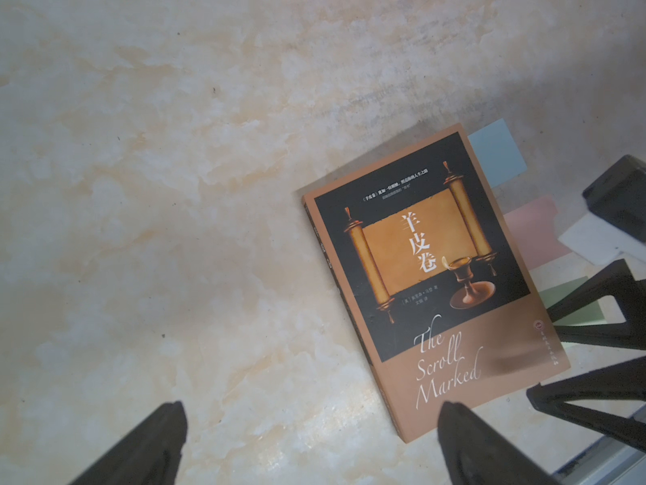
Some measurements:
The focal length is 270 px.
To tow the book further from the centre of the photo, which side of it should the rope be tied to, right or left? right
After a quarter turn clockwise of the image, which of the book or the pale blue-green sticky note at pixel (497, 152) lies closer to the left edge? the book
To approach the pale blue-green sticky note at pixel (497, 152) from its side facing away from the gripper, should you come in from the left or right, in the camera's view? right
